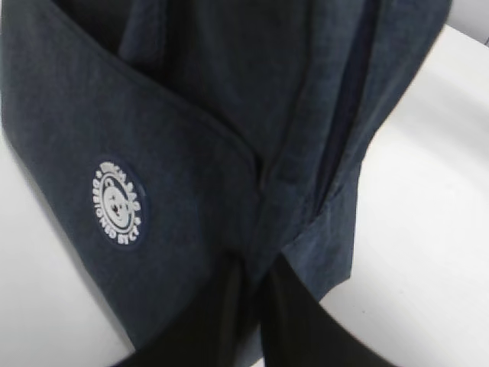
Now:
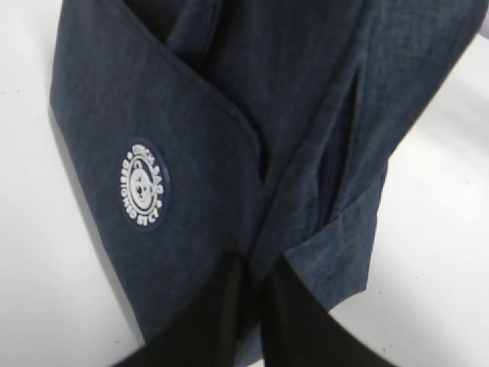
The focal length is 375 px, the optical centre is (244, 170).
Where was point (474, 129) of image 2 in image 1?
[454, 125]
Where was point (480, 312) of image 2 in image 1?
[469, 323]
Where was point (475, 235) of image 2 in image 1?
[460, 238]
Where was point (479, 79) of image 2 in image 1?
[456, 74]
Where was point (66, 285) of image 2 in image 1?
[13, 334]
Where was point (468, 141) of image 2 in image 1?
[448, 139]
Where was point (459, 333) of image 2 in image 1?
[449, 349]
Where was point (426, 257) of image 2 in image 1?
[411, 266]
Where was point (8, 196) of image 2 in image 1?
out of view
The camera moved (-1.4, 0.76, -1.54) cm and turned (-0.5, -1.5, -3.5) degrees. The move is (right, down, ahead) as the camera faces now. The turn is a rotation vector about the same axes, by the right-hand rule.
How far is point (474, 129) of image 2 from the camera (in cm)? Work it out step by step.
In image 1: (454, 125)
Lens distortion: small
Corrected for the turn = (454, 125) rotated by (0.5, 1.5, 3.5) degrees = (470, 134)
Shift in y = 134 - 129 = 5 px, too small to triangulate
Depth ≈ 42.6 cm
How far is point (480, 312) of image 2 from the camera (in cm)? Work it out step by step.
In image 1: (469, 323)
Lens distortion: small
Corrected for the turn = (469, 323) rotated by (0.5, 1.5, 3.5) degrees = (472, 335)
Shift in y = 335 - 312 = 23 px
Pixels from centre = 335 - 170 = 165 px
Depth = (focal length * move down - pixels from centre * move ahead) / shift = (375 * 0.76 - 165 * (-1.54)) / 23 = (285 - (-254.1)) / 23 = 539.1 / 23 = 23.4 cm
